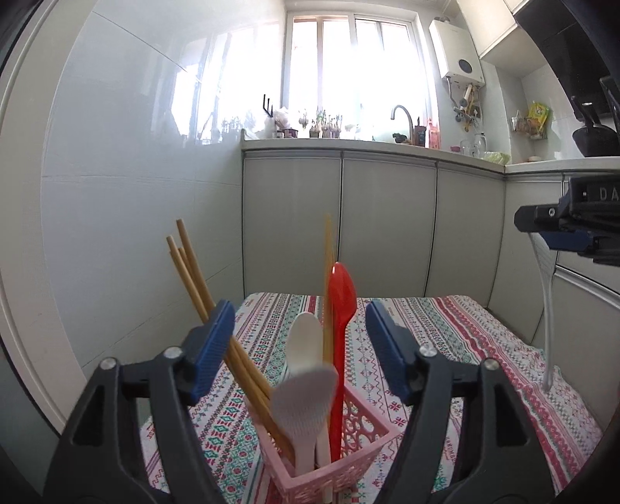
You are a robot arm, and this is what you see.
Measured from the camera, the farther of point column 456, row 259 and point column 307, row 110 is point column 307, row 110.
The z-distance from the camera to point column 334, row 363 is 14 centimetres.
Seen from the camera, point column 395, row 79 lies at a depth of 135 centimetres.
From the viewpoint of this photo, point column 433, row 152 is 83 centimetres away.
The z-distance from the camera to point column 226, row 268 is 82 centimetres.
Point column 395, row 79 lies at a distance from point column 334, row 363 of about 191 centimetres.
The estimated depth of point column 196, row 123 from the camera is 55 centimetres.
